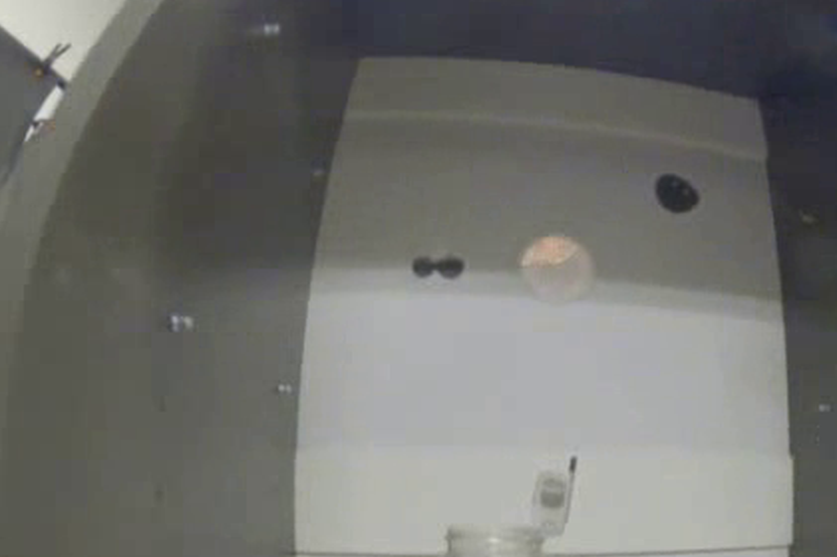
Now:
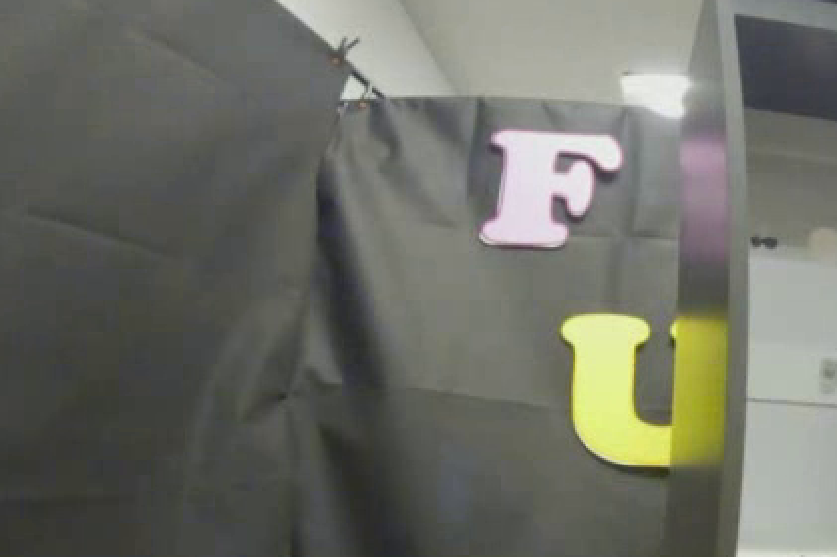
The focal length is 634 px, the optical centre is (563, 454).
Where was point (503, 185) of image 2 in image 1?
hidden
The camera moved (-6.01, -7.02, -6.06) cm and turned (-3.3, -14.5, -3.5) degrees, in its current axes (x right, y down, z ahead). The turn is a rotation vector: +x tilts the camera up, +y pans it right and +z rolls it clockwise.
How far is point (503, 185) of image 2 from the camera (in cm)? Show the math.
Match in image 1: hidden, so can't triangulate
Estimated depth ≈ 29.3 cm
